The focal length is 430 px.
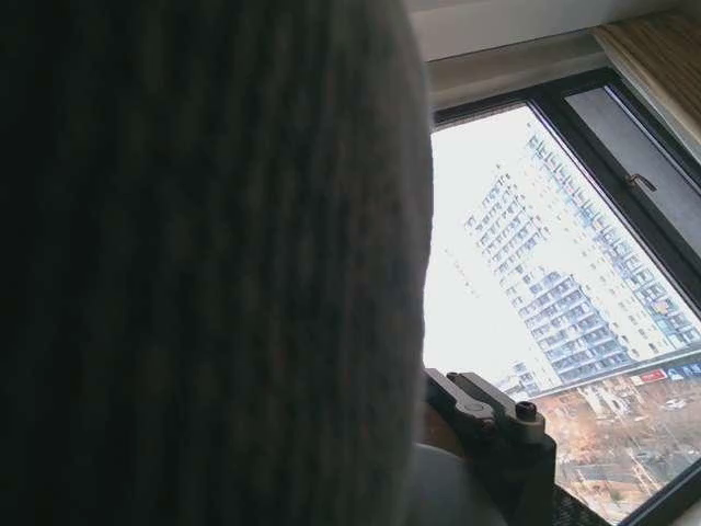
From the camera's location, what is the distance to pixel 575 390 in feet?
4.173

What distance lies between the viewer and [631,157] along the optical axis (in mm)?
1822

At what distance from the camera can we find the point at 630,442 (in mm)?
1292

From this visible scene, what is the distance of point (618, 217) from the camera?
167.6 centimetres

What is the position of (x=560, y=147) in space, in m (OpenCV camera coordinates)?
(0.896, -0.497, 1.790)

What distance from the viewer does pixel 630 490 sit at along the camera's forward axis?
1256 mm

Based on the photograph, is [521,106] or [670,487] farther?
[521,106]

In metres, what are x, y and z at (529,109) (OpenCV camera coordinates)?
(0.792, -0.680, 1.849)

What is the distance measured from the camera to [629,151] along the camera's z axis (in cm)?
183.2

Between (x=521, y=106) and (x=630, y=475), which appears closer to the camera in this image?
(x=630, y=475)

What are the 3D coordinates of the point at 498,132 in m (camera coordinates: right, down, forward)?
(0.610, -0.537, 1.716)

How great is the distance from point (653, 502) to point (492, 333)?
0.630 m

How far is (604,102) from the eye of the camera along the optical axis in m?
1.930

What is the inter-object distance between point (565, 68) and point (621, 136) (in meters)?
0.387

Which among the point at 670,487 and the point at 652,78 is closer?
the point at 670,487

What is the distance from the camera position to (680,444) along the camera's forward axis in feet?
4.382

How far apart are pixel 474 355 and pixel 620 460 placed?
51.3cm

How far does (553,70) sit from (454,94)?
53.1 cm

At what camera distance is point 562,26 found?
1.698m

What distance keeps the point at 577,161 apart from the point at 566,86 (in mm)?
424

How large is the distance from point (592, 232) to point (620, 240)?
5.01 inches
